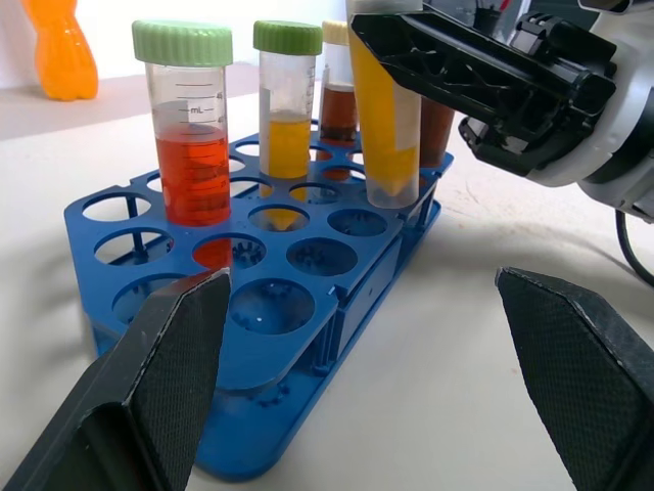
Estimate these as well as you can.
1. From the camera, how far is the spot at (620, 23)? Don't use digits.
sixteen centimetres
2. Q: distance between the spot at (450, 266) and the spot at (366, 74)? Don't use digits.
thirteen centimetres
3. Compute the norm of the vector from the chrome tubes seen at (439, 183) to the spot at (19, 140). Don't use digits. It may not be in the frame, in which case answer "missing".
missing
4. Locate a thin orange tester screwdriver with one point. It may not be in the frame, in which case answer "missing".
missing
5. What's the distance to the blue rack seen at (337, 296) from the camera position? Don't use digits. It may not be in the frame, in which case answer "missing".
fifteen centimetres
